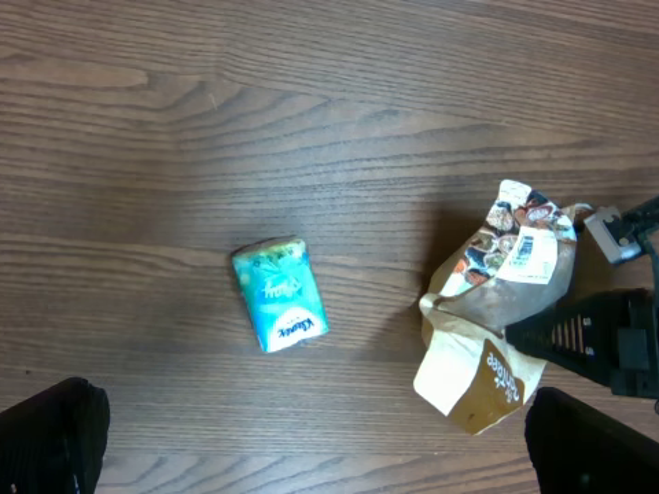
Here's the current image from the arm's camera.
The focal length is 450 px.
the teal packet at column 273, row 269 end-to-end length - 3.0 in.
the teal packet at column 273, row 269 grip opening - 2.0 in.
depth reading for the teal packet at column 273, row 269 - 12.2 in.
